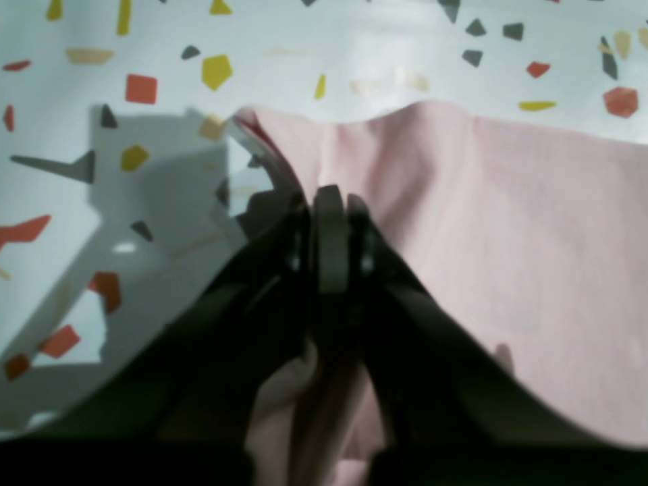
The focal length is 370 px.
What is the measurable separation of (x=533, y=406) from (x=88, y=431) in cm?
6.3

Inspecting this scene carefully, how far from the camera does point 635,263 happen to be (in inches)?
5.71

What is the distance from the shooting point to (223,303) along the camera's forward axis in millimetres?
73

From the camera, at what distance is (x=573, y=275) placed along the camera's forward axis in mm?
143

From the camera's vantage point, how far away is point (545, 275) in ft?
0.467

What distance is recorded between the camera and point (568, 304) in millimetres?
141

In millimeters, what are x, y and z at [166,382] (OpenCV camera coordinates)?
(-24, 21, 56)

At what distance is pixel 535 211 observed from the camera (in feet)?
0.481

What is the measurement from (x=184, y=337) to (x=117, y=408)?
0.015m

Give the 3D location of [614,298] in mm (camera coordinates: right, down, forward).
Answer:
(114, 22, 143)

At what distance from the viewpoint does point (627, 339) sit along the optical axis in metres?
0.140

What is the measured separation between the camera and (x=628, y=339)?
140mm

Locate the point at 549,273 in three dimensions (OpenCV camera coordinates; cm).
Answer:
(8.8, 1.2, 14.3)

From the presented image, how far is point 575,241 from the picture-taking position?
0.145m

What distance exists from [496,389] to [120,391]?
0.057m
